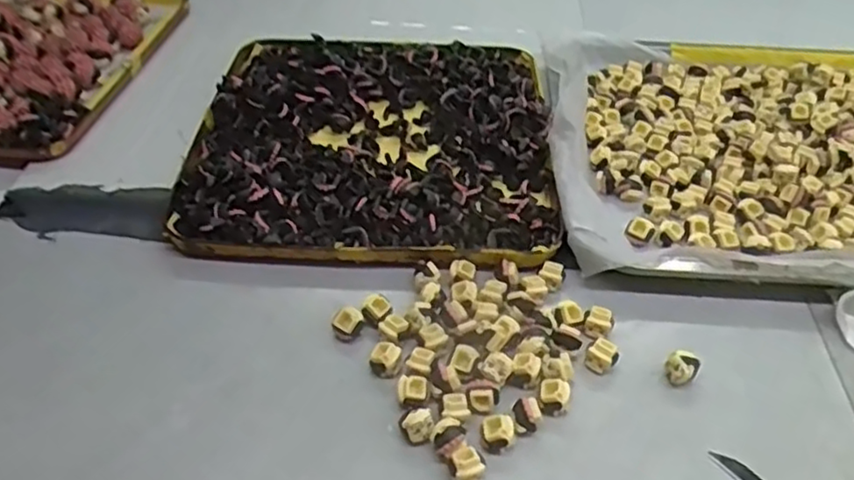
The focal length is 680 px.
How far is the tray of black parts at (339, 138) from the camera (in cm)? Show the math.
Endpoints: (166, 211), (562, 218)
True size ≈ 27.7 cm
Size in pixels = sqrt((562 - 166)^2 + (218 - 211)^2) = 396 px
Distance = focal length * true size / size in pixels = 680 * 27.7 / 396 = 47.6 cm
